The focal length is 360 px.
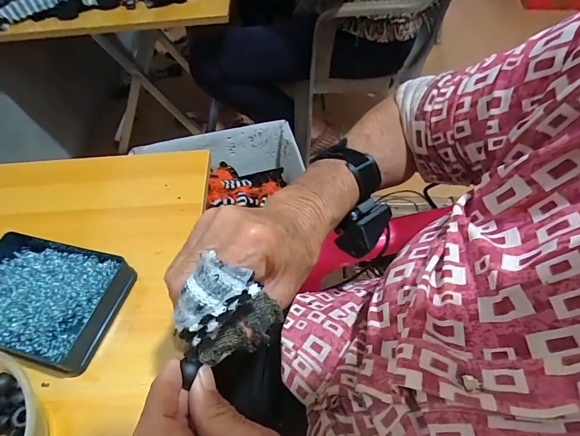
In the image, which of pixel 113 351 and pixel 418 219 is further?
pixel 418 219

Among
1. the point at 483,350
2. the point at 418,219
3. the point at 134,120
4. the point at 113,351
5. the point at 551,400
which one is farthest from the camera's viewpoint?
the point at 134,120

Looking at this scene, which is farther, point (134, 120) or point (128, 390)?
point (134, 120)

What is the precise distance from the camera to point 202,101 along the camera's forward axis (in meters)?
1.344

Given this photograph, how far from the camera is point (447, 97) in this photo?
0.316 meters

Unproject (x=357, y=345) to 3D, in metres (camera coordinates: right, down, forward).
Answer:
(0.051, 0.098, 0.272)

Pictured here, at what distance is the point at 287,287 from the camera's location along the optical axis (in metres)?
0.222

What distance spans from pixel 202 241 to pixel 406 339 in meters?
0.128

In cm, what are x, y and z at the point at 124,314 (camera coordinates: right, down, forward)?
(-16.0, 9.3, 32.8)

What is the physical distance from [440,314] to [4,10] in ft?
3.293

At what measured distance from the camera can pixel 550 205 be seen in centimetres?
21.2

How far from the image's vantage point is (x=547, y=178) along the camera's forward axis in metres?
0.212

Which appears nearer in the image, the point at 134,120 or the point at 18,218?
the point at 18,218

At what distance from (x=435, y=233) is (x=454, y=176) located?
9.7 cm

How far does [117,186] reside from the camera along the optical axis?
435mm

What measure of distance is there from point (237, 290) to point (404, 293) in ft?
0.393

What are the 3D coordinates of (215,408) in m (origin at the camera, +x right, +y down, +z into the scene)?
(-0.041, 0.104, 0.186)

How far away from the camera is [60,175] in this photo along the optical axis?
0.451m

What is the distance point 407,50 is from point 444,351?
86.1cm

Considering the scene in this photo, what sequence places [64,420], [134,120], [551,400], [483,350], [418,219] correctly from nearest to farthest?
1. [551,400]
2. [483,350]
3. [64,420]
4. [418,219]
5. [134,120]

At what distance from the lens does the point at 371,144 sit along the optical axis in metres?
0.333

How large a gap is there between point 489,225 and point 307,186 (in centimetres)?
12.9

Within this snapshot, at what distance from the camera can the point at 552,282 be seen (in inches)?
6.99
